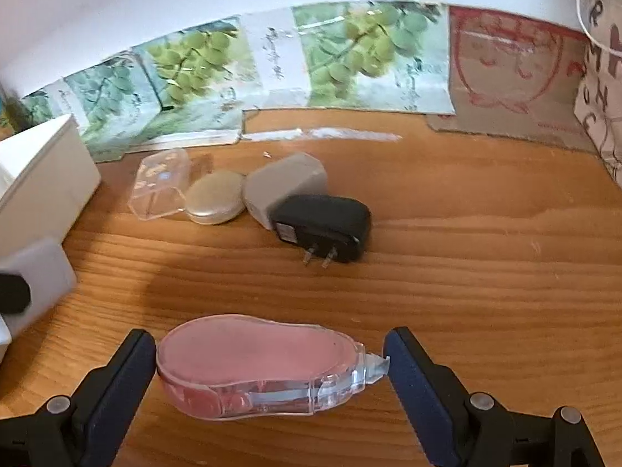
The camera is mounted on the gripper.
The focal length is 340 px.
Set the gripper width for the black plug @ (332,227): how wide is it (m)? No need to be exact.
The black plug @ (332,227): about 0.04 m.
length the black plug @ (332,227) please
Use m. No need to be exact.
My estimate is 0.06 m.
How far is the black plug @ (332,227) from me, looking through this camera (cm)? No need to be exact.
Its depth is about 20 cm.
